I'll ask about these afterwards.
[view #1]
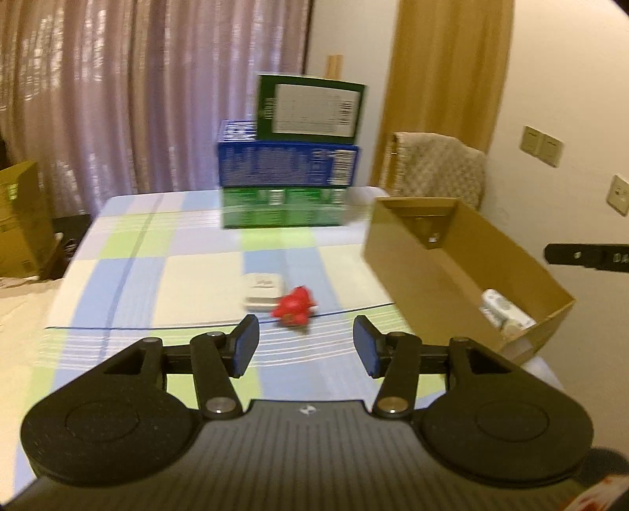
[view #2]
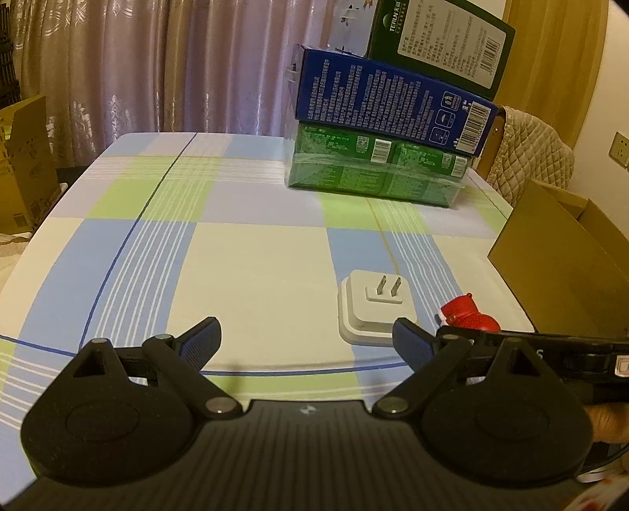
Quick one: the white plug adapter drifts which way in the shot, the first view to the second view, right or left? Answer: right
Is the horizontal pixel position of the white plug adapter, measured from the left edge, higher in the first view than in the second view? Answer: no
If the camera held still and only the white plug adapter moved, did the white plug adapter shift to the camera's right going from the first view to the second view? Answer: yes
